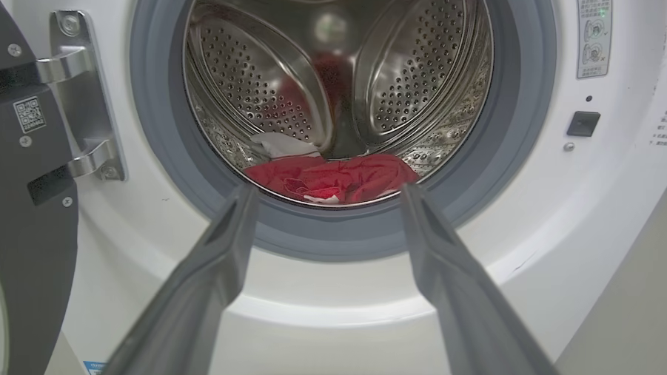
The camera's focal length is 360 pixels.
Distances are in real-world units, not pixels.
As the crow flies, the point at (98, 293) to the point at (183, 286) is 38.3cm.
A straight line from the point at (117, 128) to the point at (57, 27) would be 8.5cm long.
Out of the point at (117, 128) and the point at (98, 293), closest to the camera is the point at (117, 128).
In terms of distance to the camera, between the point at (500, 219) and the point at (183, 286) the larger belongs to the point at (500, 219).
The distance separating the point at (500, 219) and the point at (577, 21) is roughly 18.8cm.
